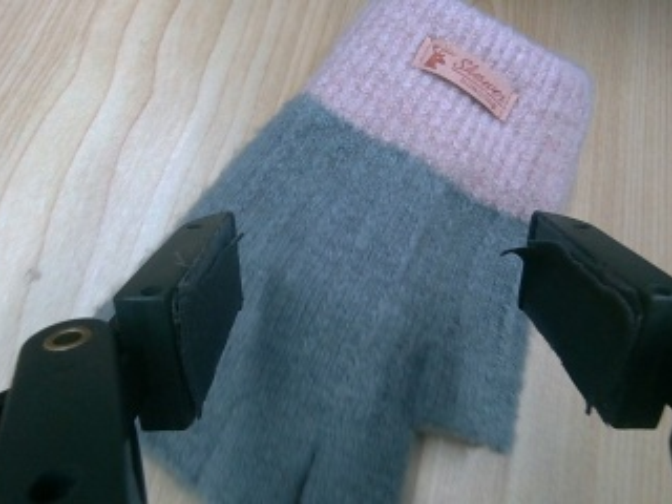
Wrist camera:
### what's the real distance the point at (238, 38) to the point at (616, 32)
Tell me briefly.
0.165 m

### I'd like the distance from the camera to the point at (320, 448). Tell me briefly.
It's roughly 0.121 m from the lens.

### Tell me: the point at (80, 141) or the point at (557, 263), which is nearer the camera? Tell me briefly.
The point at (557, 263) is the nearer one.

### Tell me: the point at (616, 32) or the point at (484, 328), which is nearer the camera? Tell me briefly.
The point at (484, 328), it seems.

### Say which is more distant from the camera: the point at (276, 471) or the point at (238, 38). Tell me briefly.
Looks like the point at (238, 38).

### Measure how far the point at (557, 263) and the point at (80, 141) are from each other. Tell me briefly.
It comes to 0.149 m.

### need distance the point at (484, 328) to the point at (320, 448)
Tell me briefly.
Close to 0.059 m.

